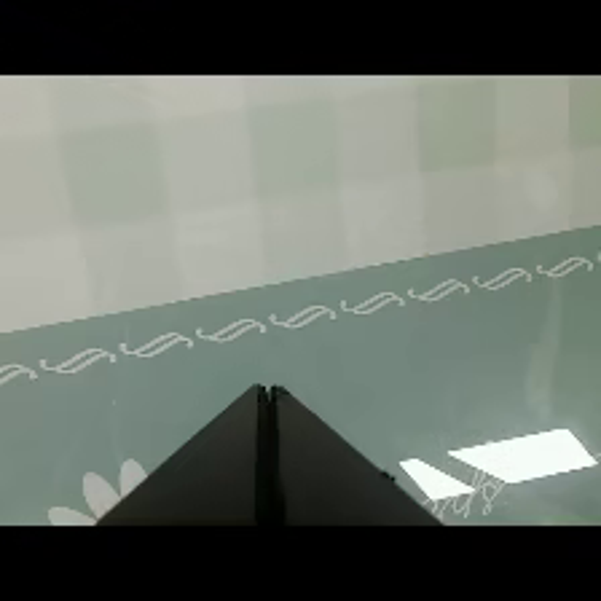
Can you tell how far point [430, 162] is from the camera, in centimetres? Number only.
30.0
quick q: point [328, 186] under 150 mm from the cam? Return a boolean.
False
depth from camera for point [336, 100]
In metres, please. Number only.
0.284
